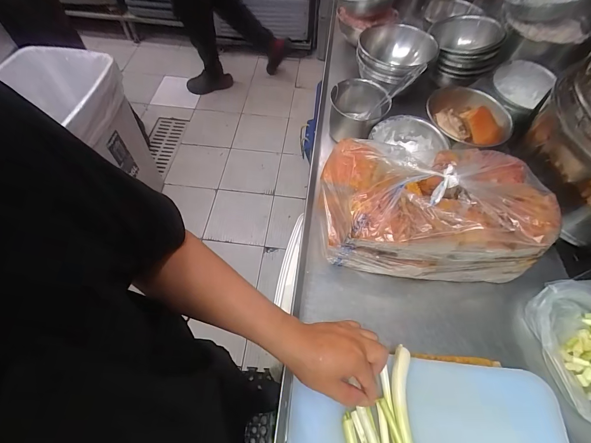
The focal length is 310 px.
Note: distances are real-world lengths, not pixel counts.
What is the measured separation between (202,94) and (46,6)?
85.4 centimetres

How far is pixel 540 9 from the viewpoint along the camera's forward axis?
67.2 cm

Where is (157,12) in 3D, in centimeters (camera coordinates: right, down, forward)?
(-96.9, -146.1, 216.1)

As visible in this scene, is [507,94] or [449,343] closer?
[449,343]

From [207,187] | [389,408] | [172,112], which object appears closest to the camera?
[389,408]

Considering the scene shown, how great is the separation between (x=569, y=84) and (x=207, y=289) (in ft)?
2.02

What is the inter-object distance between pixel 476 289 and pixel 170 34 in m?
2.54

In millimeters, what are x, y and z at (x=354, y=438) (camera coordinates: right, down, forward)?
(71, 260, 370)

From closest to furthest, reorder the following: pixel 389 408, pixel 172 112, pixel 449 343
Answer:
pixel 389 408 → pixel 449 343 → pixel 172 112

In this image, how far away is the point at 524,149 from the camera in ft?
1.88

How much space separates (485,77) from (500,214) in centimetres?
47.0

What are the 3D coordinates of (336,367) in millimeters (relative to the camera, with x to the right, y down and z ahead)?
(46, 166, 349)

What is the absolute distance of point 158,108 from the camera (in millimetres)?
2048

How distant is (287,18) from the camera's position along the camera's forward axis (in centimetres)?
218.9

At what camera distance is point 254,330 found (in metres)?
0.36

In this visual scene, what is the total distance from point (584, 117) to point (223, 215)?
4.502 feet

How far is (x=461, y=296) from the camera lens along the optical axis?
51.7 cm

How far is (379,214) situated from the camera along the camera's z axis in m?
0.39

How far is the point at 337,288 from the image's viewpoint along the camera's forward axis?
0.51m

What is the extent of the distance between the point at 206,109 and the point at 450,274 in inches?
74.93

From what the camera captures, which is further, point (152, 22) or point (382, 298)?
point (152, 22)

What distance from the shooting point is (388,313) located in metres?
0.49

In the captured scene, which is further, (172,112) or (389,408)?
(172,112)
